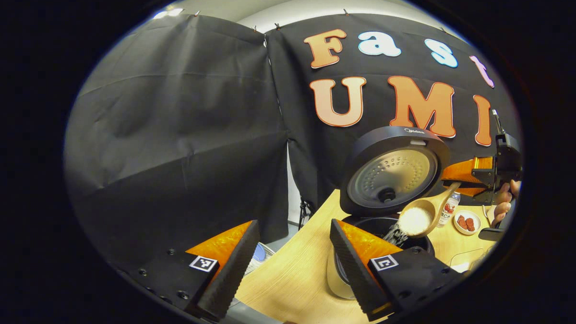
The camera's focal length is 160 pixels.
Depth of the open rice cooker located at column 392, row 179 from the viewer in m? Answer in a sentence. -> The distance between the lens and the open rice cooker located at column 392, row 179 is 0.272 m.
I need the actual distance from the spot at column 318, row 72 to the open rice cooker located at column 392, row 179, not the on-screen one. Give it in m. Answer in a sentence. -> The direct distance between the spot at column 318, row 72 and the open rice cooker located at column 392, row 179 works out to 0.878 m.
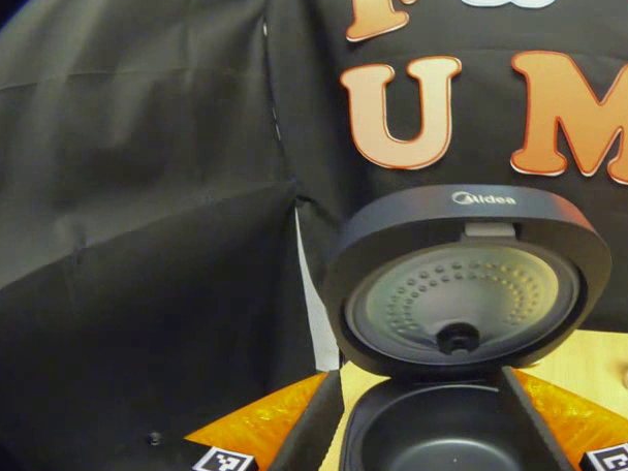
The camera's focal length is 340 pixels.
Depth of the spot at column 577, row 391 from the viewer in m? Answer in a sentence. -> The distance between the lens and the spot at column 577, row 391 is 0.375 m.
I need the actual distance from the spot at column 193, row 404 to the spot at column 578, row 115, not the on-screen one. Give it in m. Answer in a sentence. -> The direct distance between the spot at column 193, row 404 and the spot at column 578, row 115 works out to 1.259 m.
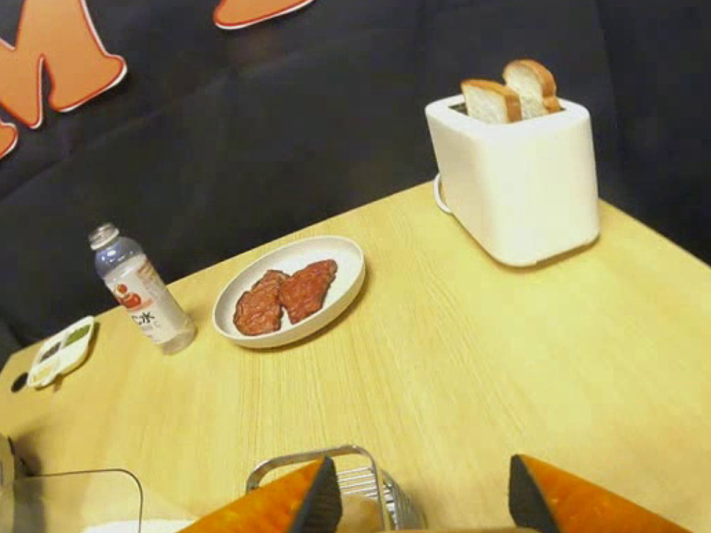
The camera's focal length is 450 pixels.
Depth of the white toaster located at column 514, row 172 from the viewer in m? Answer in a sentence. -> The distance between the lens and the white toaster located at column 514, row 172 is 0.375 m.
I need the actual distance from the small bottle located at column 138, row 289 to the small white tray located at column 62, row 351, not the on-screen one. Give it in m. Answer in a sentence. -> The direct distance between the small bottle located at column 138, row 289 and the small white tray located at column 62, row 351 works out to 0.358 m.
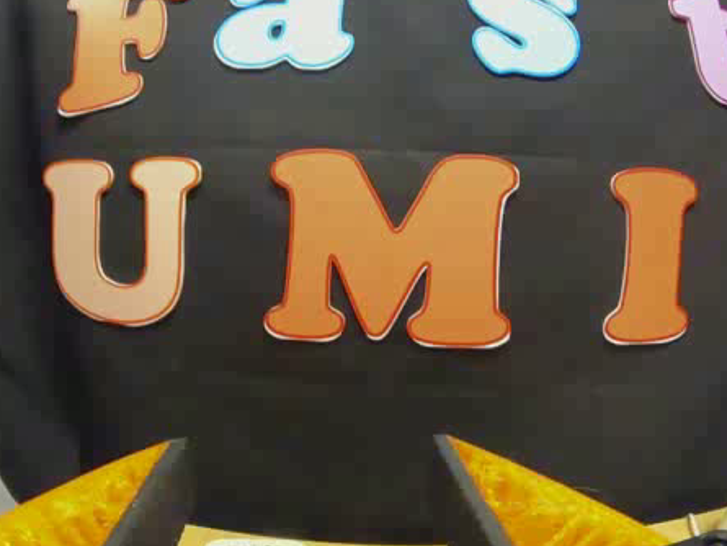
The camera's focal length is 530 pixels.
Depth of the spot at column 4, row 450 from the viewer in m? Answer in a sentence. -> The distance between the lens and the spot at column 4, row 450 is 0.948 m.
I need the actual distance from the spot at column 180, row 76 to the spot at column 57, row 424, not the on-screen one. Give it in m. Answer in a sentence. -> The direct distance between the spot at column 180, row 76 and the spot at column 57, row 424 works out to 0.878 m.
